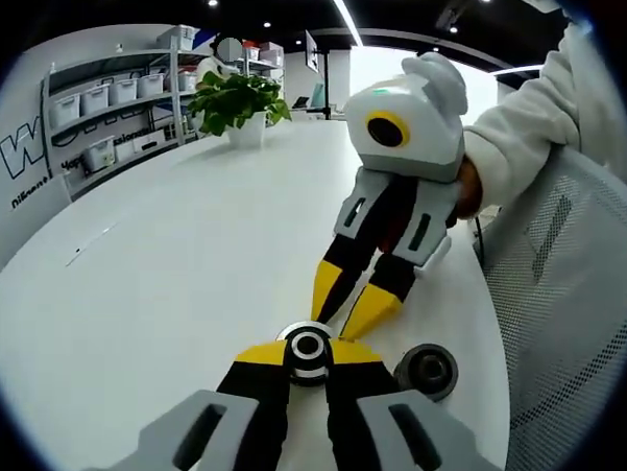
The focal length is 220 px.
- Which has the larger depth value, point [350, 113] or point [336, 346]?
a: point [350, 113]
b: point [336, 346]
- a
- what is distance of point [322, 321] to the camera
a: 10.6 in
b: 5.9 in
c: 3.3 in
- b
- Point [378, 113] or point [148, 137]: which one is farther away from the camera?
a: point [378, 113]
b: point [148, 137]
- b
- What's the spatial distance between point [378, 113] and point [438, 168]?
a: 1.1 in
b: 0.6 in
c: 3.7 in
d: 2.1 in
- d
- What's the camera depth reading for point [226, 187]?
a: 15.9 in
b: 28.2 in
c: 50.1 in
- a
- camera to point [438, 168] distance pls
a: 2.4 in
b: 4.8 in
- b
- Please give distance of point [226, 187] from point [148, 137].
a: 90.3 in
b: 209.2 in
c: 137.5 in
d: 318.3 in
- a
